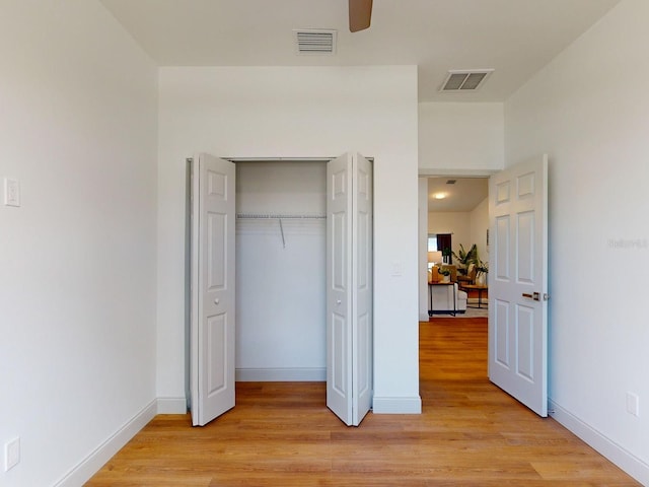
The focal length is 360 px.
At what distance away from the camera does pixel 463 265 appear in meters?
11.0

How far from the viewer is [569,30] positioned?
251cm

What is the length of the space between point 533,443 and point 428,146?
8.58ft

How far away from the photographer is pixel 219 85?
9.89 feet

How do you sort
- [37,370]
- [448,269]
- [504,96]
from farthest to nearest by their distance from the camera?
[448,269] → [504,96] → [37,370]

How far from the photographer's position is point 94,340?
7.15 feet

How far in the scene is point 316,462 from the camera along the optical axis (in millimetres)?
2254

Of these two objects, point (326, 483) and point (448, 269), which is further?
point (448, 269)

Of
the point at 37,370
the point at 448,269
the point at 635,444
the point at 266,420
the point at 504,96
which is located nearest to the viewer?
the point at 37,370

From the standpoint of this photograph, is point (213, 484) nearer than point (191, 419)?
Yes

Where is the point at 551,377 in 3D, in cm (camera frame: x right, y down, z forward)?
(182, 108, 292)

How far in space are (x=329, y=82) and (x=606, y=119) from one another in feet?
6.49

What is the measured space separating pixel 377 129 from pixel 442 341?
11.4 ft

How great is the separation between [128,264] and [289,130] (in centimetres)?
160

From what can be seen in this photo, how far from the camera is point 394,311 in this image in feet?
9.67

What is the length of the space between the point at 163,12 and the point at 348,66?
1393mm

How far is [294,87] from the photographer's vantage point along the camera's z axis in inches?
118

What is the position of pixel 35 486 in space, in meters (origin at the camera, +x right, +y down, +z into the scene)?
(-1.40, 1.18, 1.76)

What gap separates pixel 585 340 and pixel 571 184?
113 centimetres

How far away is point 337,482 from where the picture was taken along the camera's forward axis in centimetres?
206

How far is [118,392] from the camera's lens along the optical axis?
2.42 metres

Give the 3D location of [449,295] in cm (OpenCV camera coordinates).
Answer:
(250, 104, 725)

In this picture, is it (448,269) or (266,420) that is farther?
(448,269)
